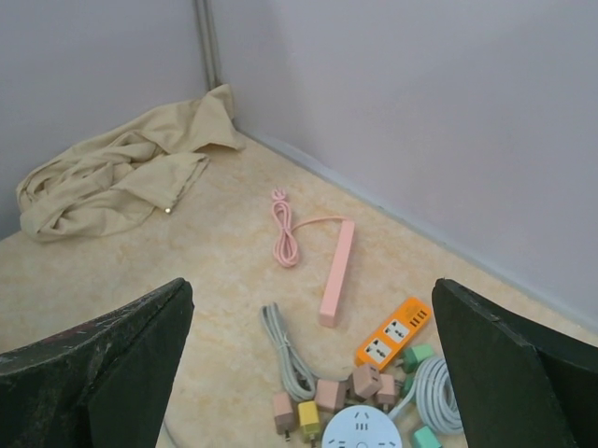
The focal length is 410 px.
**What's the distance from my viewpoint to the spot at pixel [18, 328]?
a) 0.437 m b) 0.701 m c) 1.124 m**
b

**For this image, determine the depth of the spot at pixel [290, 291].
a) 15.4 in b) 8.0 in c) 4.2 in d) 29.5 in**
d

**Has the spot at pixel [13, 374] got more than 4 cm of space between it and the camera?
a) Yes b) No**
a

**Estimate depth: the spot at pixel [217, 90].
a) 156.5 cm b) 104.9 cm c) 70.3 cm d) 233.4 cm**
b

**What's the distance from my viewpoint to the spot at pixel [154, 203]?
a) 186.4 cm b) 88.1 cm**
b

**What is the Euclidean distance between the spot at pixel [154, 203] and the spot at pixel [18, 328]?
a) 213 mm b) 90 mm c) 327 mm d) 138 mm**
c

